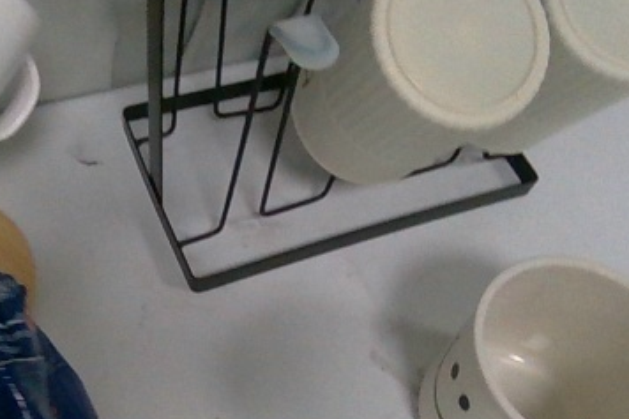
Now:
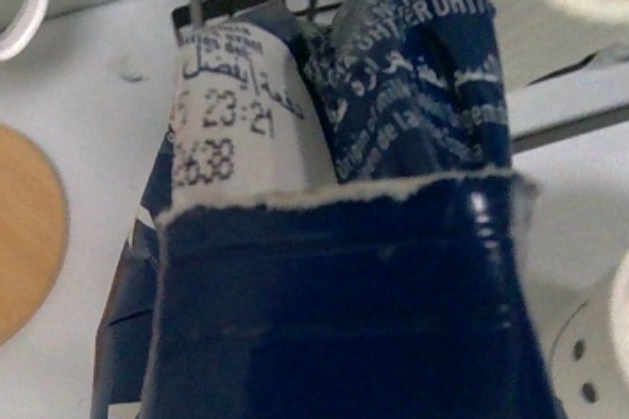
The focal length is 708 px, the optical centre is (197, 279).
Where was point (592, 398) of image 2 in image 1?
[466, 406]
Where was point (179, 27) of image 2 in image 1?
[129, 121]
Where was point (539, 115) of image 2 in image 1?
[419, 201]
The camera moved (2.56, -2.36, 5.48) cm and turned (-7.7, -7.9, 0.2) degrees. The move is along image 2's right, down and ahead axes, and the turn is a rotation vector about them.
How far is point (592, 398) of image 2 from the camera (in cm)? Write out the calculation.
Match in image 1: (466, 406)
Lens distortion: small
With the camera's turn undone = (466, 406) rotated by (7.7, 7.9, -0.2) degrees = (580, 313)
Disparity in y = 313 - 398 = -85 px
Pixels from centre = 313 - 279 = 34 px
Depth = (focal length * move down - pixels from centre * move ahead) / disparity = (708 * (-2.36) - 34 * 5.48) / (-85) = (-1670.88 - 186.32) / (-85) = -1857.2 / (-85) = 21.8 cm
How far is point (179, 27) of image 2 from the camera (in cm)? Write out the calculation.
Match in image 1: (129, 121)
Lens distortion: small
With the camera's turn undone = (129, 121) rotated by (7.7, 7.9, -0.2) degrees = (225, 18)
Disparity in x = 225 - 179 = 46 px
Pixels from centre = 225 - 197 = 28 px
Depth = (focal length * move right - pixels from centre * move ahead) / disparity = (708 * 2.56 - 28 * 5.48) / 46 = (1812.48 - 153.44) / 46 = 1659.04 / 46 = 36.1 cm
